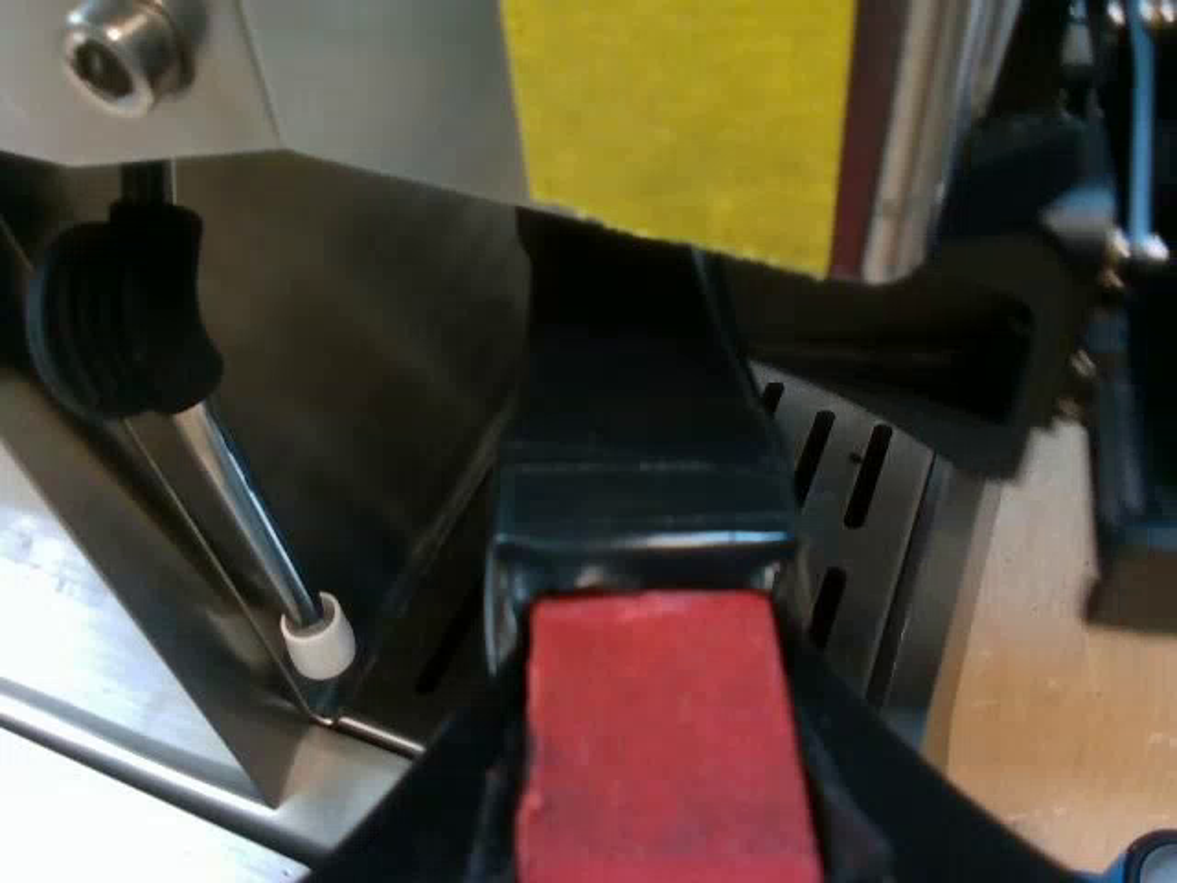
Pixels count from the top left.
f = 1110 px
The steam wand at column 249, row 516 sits 19 centimetres from the camera.
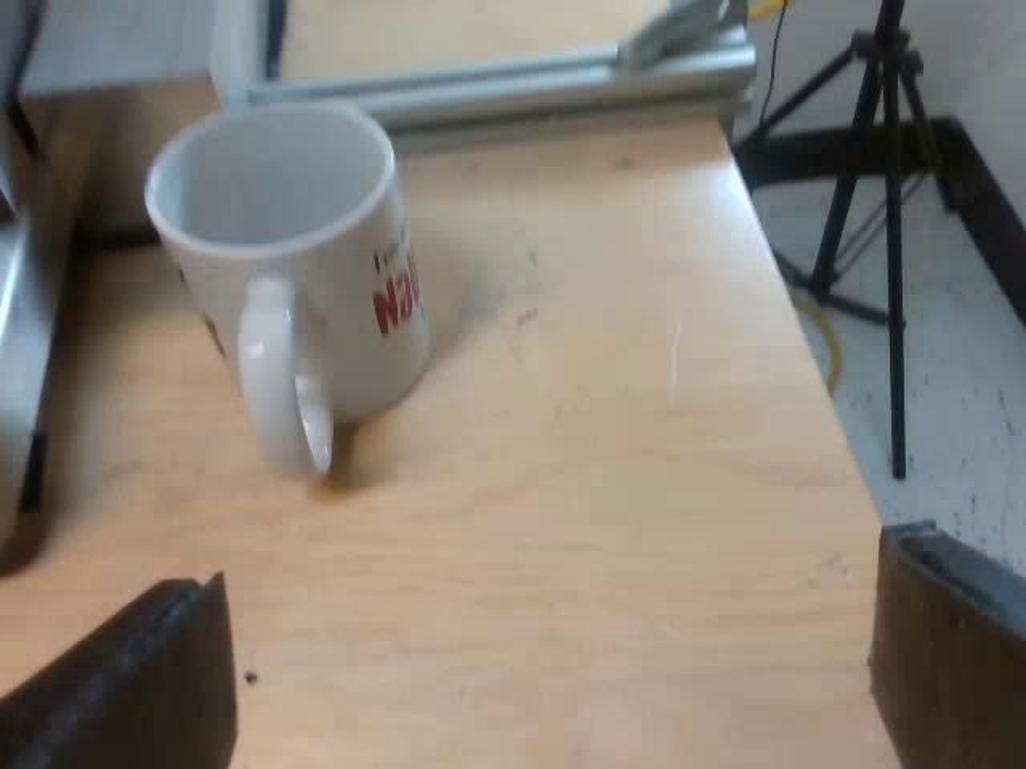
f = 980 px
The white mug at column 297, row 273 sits 30 centimetres from the camera.
